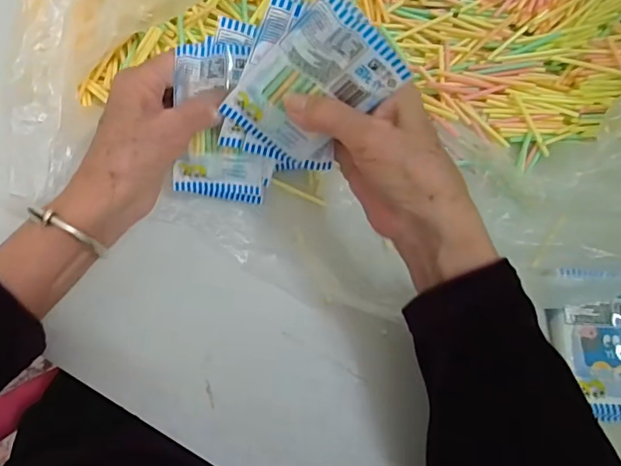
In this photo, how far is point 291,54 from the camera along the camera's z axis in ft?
0.881

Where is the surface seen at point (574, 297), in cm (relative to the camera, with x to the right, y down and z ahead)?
(18.9, 4.7, 37.6)

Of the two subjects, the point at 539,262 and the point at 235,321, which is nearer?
the point at 235,321

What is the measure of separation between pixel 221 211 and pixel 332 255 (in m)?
0.095

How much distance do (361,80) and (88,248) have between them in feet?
0.607

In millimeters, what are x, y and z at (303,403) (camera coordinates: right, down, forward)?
(-6, 123, 343)

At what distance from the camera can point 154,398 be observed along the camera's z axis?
0.326 m

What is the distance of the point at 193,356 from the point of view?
1.114 feet

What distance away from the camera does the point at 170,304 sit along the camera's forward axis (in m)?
0.343

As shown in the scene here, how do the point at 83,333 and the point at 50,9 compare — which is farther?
the point at 83,333

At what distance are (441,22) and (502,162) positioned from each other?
13.4cm

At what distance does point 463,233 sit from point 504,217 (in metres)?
0.133

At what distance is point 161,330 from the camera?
13.34 inches

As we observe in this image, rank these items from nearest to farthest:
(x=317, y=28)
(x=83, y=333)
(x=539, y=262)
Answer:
1. (x=317, y=28)
2. (x=83, y=333)
3. (x=539, y=262)

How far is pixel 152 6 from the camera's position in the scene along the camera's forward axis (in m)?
0.325

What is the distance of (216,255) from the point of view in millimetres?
355

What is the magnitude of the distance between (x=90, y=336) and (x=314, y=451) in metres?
0.180

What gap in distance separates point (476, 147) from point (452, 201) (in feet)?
0.536

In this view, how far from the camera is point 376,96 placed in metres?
0.276

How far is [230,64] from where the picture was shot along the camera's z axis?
31.1cm

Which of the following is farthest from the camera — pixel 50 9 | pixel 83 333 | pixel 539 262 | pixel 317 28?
pixel 539 262

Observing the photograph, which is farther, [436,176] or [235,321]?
[235,321]

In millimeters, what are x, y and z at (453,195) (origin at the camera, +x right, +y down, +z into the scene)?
(72, -19, 259)
